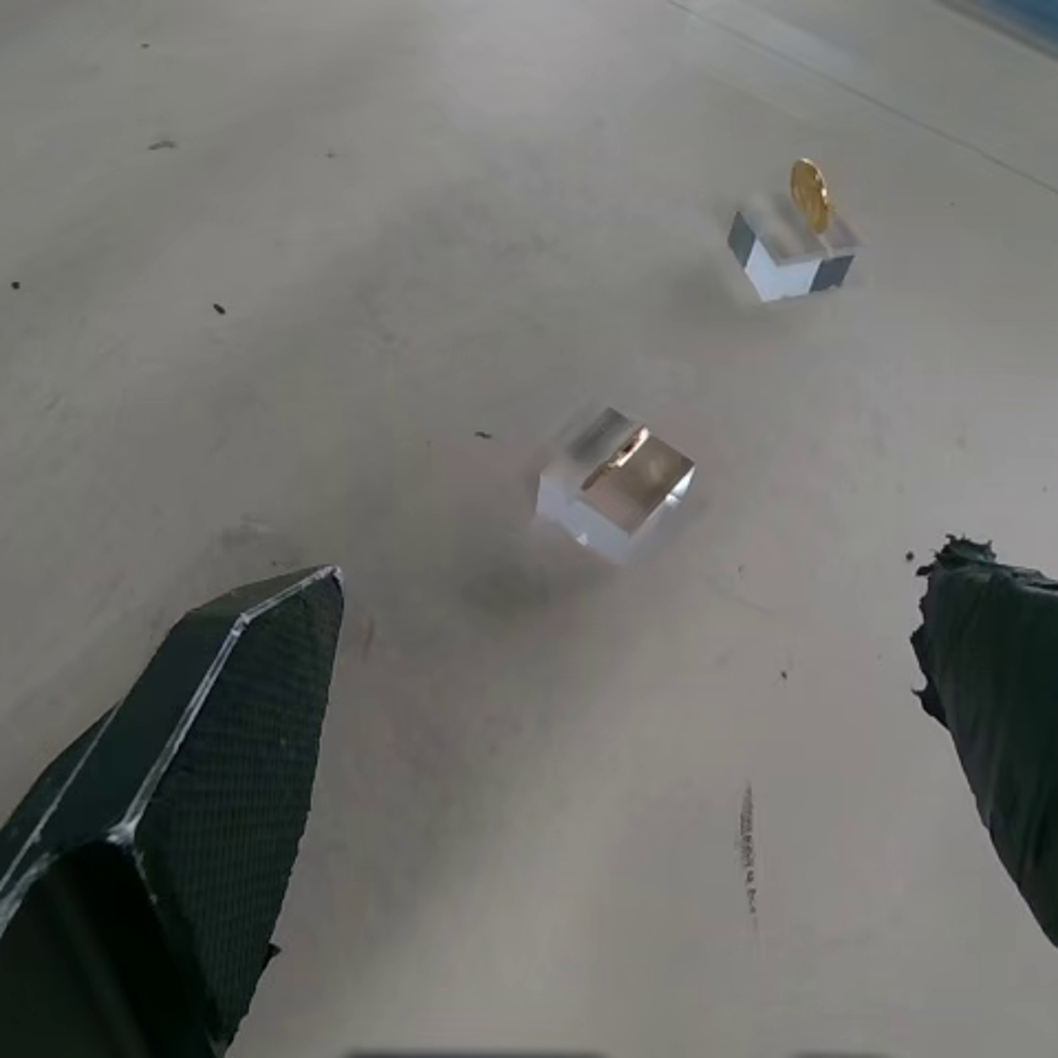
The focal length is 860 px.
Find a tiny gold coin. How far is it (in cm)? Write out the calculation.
Pixel: (810, 188)
Edges: (800, 162), (821, 231)
Apparent span = √((821 − 800)² + (231 − 162)²) = 72 px
Actual span ≈ 2.1 cm
Depth = focal length × actual span ÷ apparent span = 860 × 2.1 ÷ 72 = 25.1 cm
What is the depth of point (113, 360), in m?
0.225
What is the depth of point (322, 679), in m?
0.094
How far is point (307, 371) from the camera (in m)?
0.230
